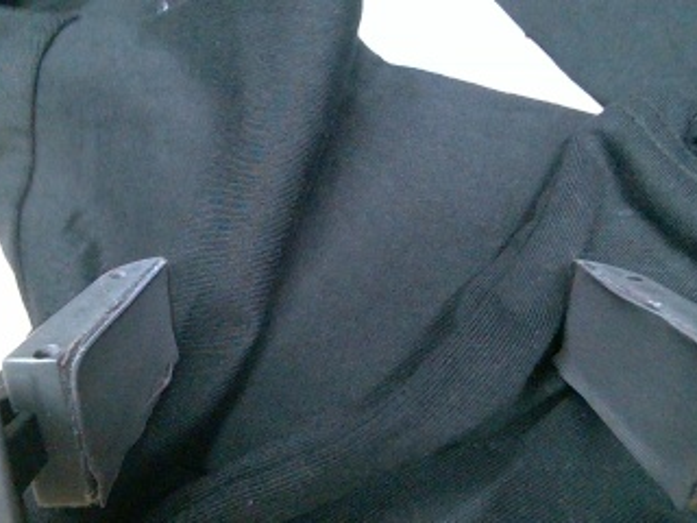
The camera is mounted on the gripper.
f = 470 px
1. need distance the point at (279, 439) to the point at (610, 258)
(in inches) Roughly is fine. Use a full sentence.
The actual distance between the point at (279, 439) and the point at (610, 258) is close to 3 in.
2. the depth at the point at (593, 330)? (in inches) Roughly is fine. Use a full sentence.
From where the picture was taken, the point at (593, 330) is about 3 in away.
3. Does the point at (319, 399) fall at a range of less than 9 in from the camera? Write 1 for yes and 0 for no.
1
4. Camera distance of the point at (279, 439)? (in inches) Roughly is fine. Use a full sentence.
In camera coordinates, the point at (279, 439) has a depth of 3 in.
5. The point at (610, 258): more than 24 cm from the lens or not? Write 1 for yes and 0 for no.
0
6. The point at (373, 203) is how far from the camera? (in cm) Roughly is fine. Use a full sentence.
The point at (373, 203) lies at roughly 11 cm from the camera.
